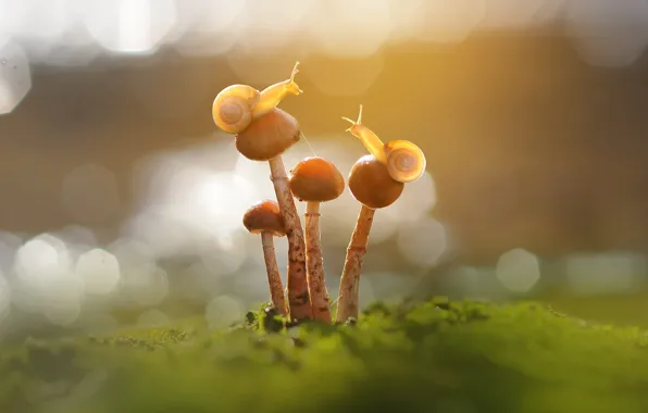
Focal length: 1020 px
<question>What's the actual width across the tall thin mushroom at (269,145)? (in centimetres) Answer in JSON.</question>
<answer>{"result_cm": 1.3}</answer>
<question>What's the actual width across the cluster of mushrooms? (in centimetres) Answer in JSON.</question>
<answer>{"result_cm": 4.6}</answer>
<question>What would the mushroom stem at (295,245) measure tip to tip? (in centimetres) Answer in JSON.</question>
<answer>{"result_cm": 4.2}</answer>
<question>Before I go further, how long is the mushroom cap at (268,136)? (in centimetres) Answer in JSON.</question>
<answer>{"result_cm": 1.6}</answer>
